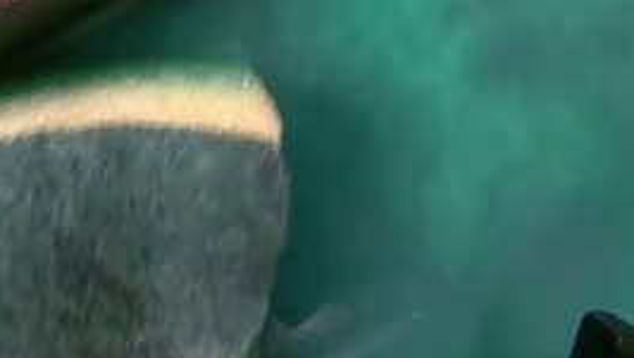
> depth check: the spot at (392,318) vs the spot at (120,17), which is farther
the spot at (392,318)
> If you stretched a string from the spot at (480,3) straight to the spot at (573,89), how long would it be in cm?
~2.2 cm
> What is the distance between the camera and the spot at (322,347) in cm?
~12.9 cm
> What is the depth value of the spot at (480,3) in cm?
~12.1 cm
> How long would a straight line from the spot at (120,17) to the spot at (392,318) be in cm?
~6.5 cm
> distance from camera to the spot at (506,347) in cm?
~13.9 cm
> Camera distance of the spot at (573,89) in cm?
~13.0 cm
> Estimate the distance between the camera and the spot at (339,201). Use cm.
~12.3 cm
